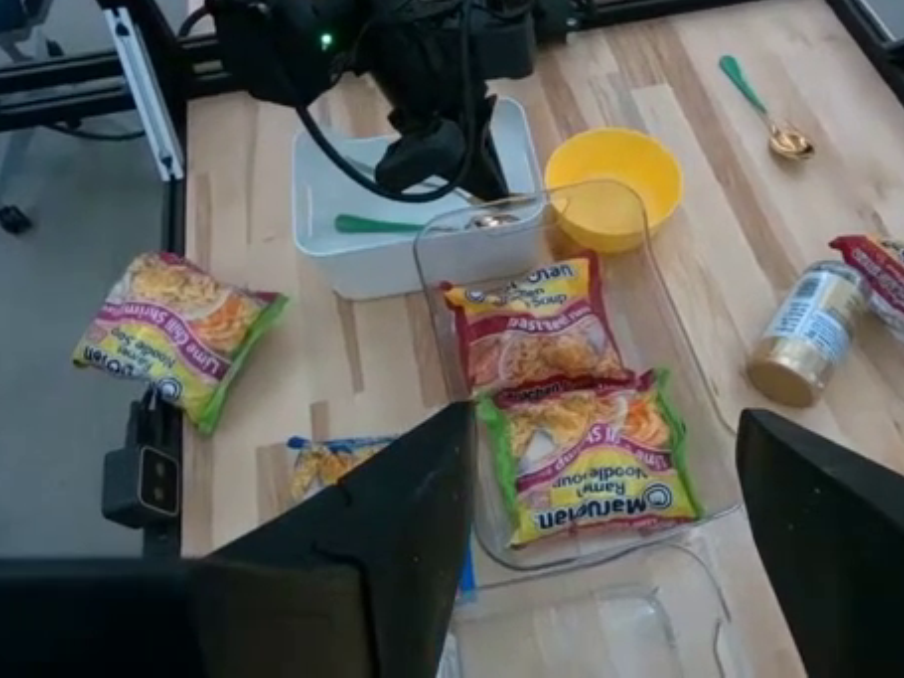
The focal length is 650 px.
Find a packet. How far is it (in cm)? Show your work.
Location: (177, 329)
Edge pixels: (110, 294), (240, 362)
Size in the image = sqrt((240 - 110)**2 + (362 - 294)**2) = 147 px
Real size ~ 11.7 cm
Distance from the camera = focal length * real size / size in the image = 650 * 11.7 / 147 = 51.7 cm
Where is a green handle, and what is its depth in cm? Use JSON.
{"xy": [730, 64], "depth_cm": 69.7}
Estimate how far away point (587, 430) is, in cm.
44.2
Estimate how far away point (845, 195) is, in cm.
61.1
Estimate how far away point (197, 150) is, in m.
0.64
